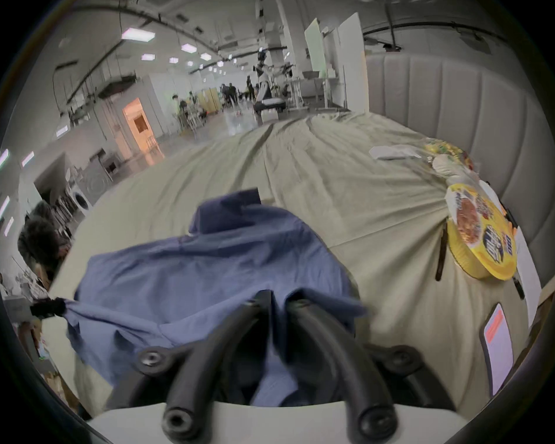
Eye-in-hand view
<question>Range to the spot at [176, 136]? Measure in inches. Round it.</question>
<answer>Maybe 179 in.</answer>
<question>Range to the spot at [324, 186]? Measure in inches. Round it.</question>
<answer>Maybe 12 in.</answer>
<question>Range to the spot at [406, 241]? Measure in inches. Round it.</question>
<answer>Maybe 8 in.</answer>
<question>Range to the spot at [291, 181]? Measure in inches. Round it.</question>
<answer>Maybe 14 in.</answer>
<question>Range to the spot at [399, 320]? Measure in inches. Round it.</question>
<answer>Maybe 5 in.</answer>
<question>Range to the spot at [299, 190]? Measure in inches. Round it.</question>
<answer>Maybe 13 in.</answer>
